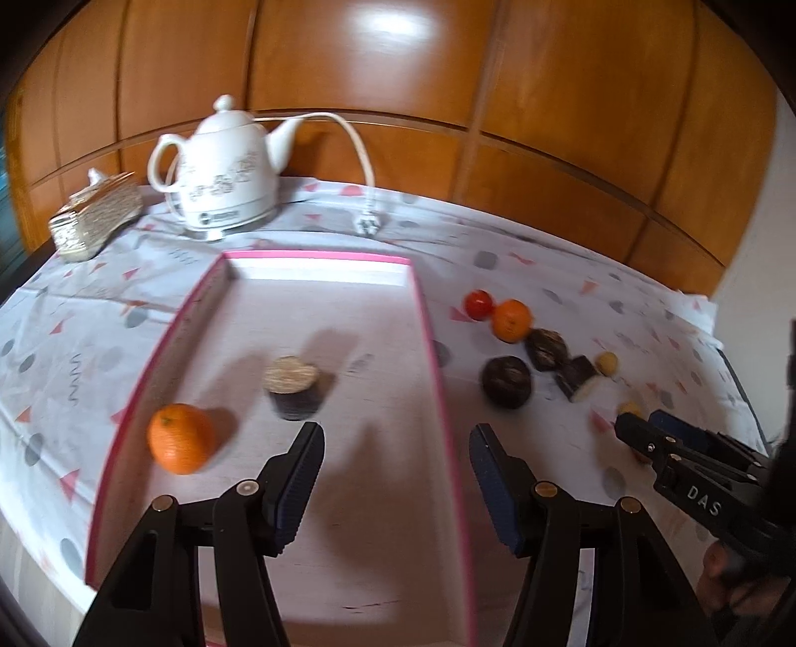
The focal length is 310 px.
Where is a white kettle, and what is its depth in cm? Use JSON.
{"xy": [224, 174], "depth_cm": 29.3}
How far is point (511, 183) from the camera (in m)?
0.438
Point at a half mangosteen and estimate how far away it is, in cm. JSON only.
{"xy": [294, 386], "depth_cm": 16.9}
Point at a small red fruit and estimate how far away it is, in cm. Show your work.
Location: (479, 305)
Edges: (474, 320), (482, 290)
Apparent size = sqrt((482 - 474)^2 + (320 - 290)^2) = 31 px
Real size ≈ 3.0 cm
Distance = focal length * real size / apparent size = 310 * 3.0 / 31 = 30.0 cm
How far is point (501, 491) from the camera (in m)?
0.077
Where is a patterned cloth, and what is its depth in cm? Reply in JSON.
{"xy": [498, 239], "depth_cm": 43.7}
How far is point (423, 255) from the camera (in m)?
0.345
